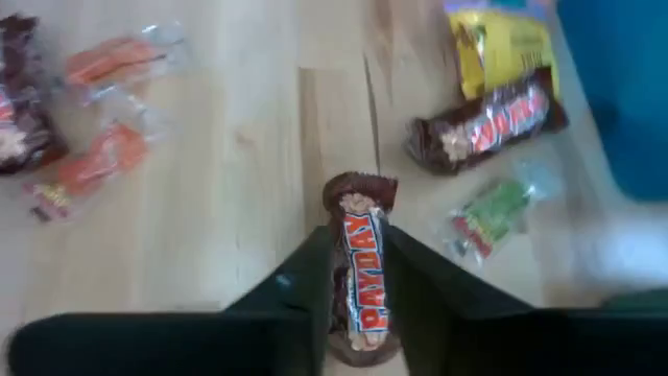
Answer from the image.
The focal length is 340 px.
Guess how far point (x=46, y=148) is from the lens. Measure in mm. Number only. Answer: 162
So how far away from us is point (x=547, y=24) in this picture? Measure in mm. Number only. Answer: 253
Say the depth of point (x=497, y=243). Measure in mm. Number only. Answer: 193
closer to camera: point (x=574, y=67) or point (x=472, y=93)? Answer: point (x=472, y=93)
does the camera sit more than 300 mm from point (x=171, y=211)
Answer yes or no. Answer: No.
